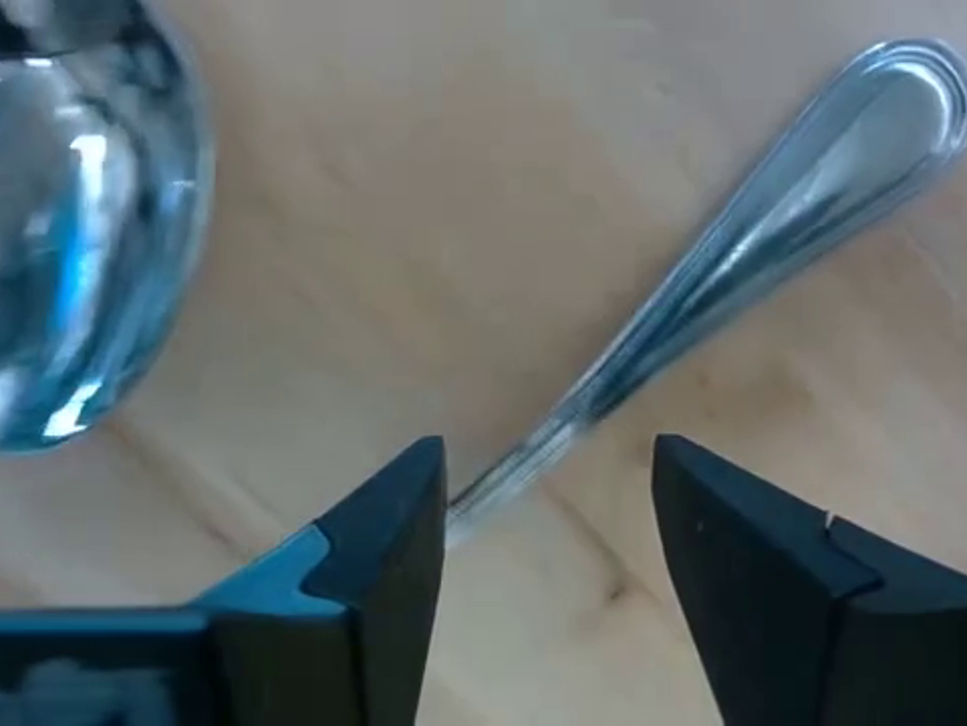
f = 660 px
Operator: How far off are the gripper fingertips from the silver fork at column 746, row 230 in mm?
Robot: 49 millimetres
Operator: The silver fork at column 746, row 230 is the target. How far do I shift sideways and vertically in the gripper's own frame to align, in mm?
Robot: 29 millimetres to the right, 38 millimetres up
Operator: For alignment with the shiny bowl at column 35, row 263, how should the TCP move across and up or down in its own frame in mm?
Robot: 81 millimetres to the left, 35 millimetres up
